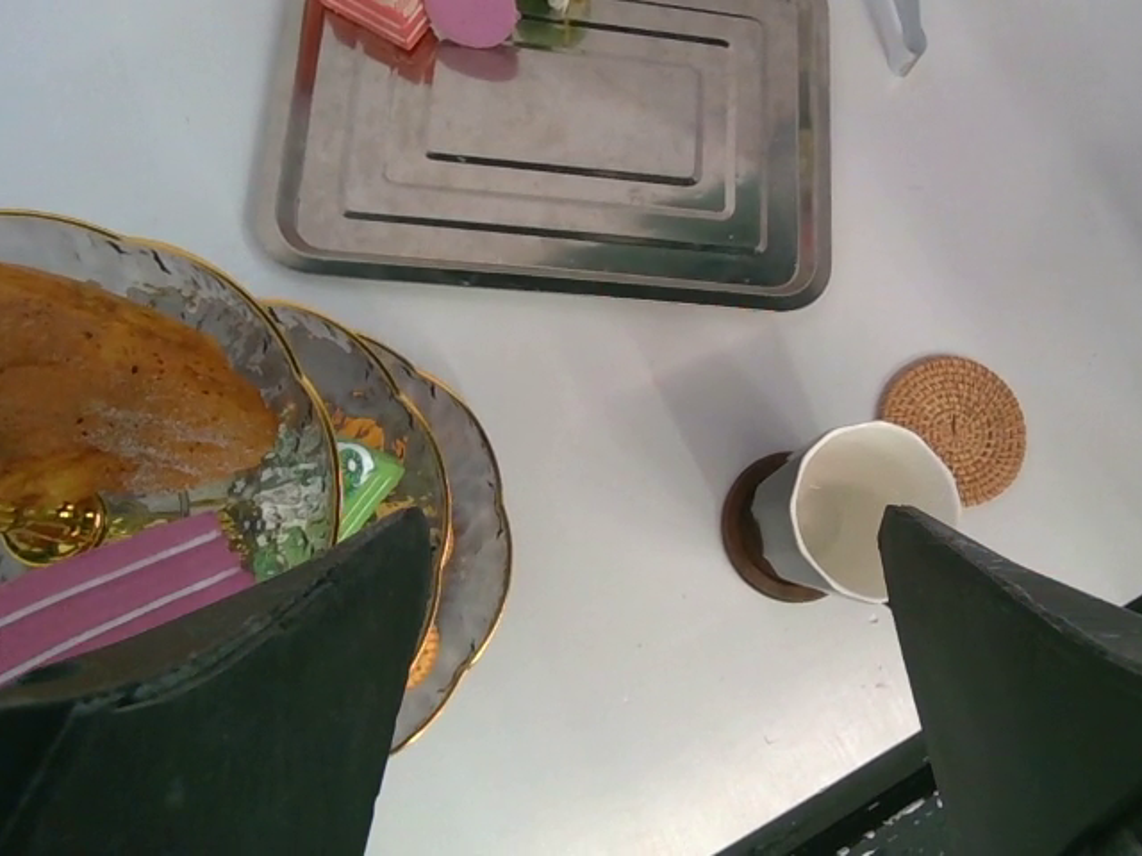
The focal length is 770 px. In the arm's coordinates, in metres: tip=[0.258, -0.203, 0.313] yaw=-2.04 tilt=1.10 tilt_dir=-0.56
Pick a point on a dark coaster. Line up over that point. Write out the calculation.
Dark coaster: at (741, 534)
Where the gripper would land: (580, 571)
Error right in the image ≈ 0.095 m
Error up in the image ≈ 0.021 m
Image right, in the arm's axes = (cos(yaw), sin(yaw)) = (cos(-2.04), sin(-2.04)) = (-0.452, -0.892)
Image up, in the arm's axes = (-sin(yaw), cos(yaw)) = (0.892, -0.452)
Move = error right · image right + error up · image up = 0.095 · (-0.452, -0.892) + 0.021 · (0.892, -0.452) = (-0.024, -0.094) m
Target = tip + move = (0.258, -0.203) + (-0.024, -0.094) = (0.234, -0.297) m
Distance to move = √((-0.024)² + (-0.094)²) = 0.097 m
Lined up to begin with (within 0.02 m)? 0.097 ≥ 0.02, so no
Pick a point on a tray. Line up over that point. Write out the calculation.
Tray: at (595, 159)
Where the gripper would land: (580, 571)
Error right in the image ≈ 0.005 m
Error up in the image ≈ 0.259 m
Image right, in the arm's axes = (cos(yaw), sin(yaw)) = (cos(-2.04), sin(-2.04)) = (-0.452, -0.892)
Image up, in the arm's axes = (-sin(yaw), cos(yaw)) = (0.892, -0.452)
Move = error right · image right + error up · image up = 0.005 · (-0.452, -0.892) + 0.259 · (0.892, -0.452) = (0.229, -0.122) m
Target = tip + move = (0.258, -0.203) + (0.229, -0.122) = (0.487, -0.325) m
Distance to move = √(0.229² + (-0.122)²) = 0.259 m
Lined up to begin with (within 0.02 m)? 0.259 ≥ 0.02, so no
